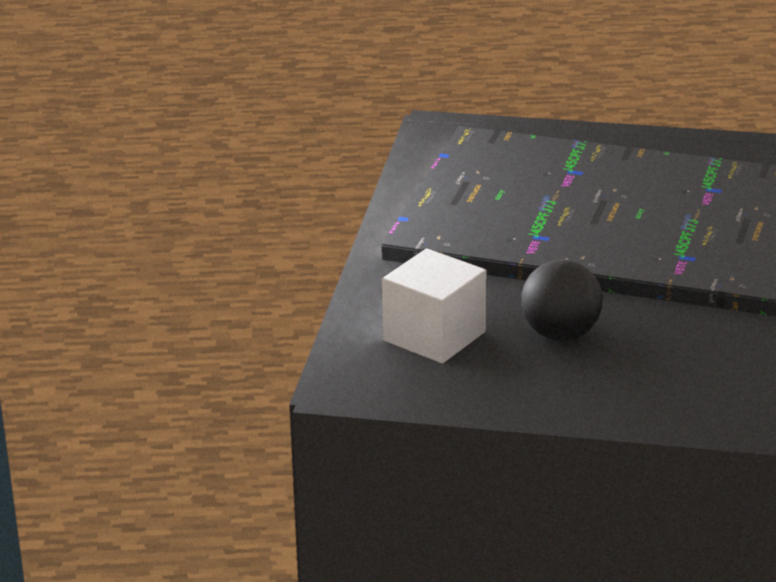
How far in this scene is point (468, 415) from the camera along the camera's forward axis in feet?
3.475

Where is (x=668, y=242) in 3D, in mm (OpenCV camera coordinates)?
(158, -28, 1189)

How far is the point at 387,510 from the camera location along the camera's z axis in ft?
3.560

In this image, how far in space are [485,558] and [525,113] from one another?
3340 mm

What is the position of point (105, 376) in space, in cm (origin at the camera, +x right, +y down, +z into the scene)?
(-47.5, 14.3, 354.4)

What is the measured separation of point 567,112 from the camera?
4.382 m

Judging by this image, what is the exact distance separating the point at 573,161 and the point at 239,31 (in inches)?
140.22

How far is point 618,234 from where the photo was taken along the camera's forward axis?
3.930 feet

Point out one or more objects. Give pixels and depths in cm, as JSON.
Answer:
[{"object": "cube", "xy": [434, 305], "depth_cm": 108.7}]

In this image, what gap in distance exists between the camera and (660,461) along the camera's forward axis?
1039mm

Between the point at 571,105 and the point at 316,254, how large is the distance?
801 millimetres

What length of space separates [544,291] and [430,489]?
0.391 feet

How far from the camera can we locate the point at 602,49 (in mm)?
4652

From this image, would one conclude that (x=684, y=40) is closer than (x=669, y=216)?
No

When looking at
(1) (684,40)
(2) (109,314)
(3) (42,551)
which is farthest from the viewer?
(1) (684,40)

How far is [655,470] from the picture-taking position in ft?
3.420

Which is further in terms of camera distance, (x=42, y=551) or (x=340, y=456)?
(x=42, y=551)

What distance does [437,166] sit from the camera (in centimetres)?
127.3
